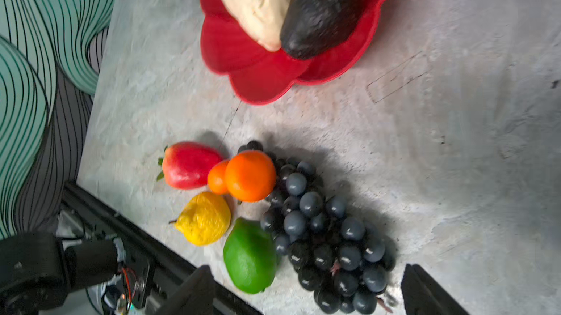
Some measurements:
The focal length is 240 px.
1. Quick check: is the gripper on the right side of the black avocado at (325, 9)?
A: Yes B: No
B
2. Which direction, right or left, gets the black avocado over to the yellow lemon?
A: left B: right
A
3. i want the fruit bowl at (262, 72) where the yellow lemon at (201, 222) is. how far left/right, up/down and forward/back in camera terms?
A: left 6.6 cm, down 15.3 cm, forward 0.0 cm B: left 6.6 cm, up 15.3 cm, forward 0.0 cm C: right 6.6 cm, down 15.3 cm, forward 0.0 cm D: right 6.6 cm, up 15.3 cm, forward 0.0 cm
A
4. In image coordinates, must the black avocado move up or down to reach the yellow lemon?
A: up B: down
B
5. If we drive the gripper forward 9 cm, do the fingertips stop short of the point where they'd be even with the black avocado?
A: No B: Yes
B
